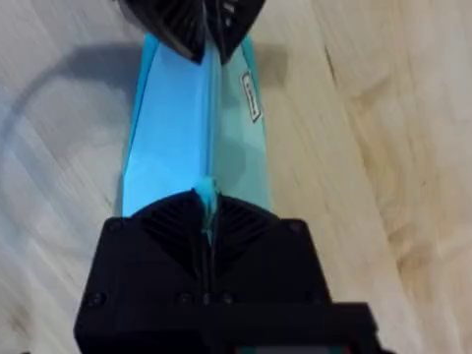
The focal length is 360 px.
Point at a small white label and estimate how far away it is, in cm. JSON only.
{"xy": [245, 80], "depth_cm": 23.0}
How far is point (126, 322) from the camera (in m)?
0.10
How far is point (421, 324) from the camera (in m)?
0.41
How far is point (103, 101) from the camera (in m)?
0.27
